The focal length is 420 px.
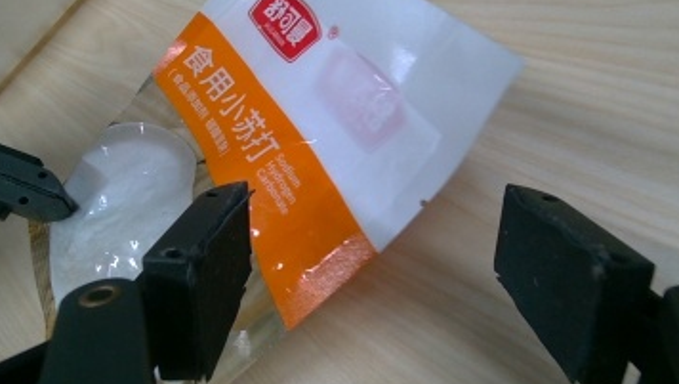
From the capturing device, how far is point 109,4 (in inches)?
12.27

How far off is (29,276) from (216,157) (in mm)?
142

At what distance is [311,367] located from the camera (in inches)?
5.69

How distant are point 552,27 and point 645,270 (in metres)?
0.14

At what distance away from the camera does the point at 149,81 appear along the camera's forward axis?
18.6 centimetres

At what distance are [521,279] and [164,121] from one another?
0.504 feet

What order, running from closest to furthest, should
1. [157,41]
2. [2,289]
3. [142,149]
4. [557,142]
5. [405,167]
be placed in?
[405,167], [557,142], [142,149], [2,289], [157,41]

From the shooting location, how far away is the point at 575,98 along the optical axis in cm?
15.2

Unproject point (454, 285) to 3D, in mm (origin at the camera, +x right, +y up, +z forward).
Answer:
(39, -31, 140)

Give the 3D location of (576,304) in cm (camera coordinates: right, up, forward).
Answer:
(4.0, -1.9, 7.1)

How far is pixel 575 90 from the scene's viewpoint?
153 mm

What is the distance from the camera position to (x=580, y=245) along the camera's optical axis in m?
0.07

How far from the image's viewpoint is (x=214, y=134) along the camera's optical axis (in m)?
0.17

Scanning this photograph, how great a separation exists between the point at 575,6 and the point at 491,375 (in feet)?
0.48

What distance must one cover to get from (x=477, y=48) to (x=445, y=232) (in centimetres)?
6.4

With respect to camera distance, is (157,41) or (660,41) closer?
(660,41)

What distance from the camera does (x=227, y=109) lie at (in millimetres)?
169

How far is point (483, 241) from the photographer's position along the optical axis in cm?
14.3

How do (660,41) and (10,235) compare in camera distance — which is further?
(10,235)

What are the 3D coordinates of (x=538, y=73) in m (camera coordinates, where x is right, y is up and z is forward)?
(0.078, 0.046, 0.161)

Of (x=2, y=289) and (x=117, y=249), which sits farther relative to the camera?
(x=2, y=289)

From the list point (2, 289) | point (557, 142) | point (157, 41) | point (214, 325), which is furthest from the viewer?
point (157, 41)
